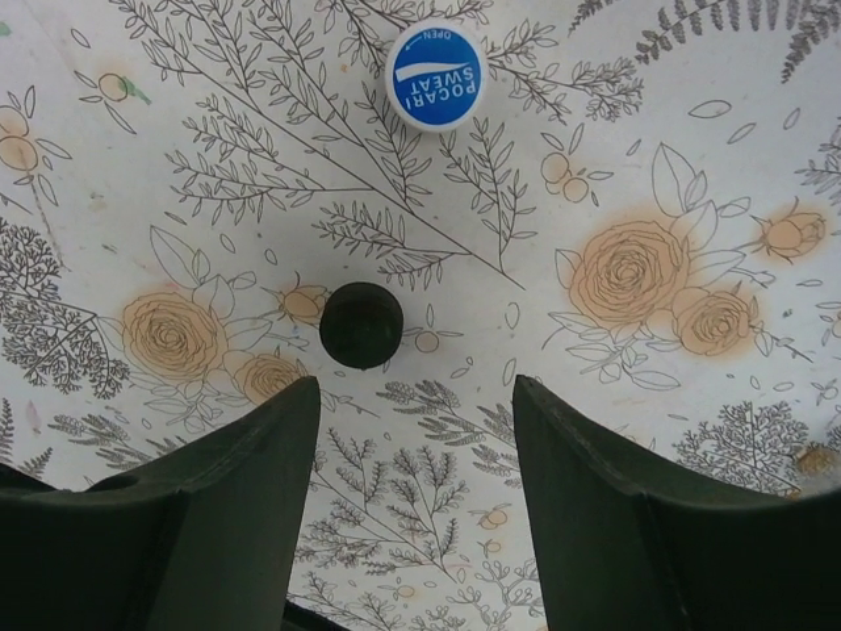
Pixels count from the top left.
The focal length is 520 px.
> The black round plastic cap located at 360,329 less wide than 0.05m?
Yes.
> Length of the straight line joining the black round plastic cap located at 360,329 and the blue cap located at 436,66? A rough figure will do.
0.09m.
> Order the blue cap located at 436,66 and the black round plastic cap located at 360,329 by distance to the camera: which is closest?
The blue cap.
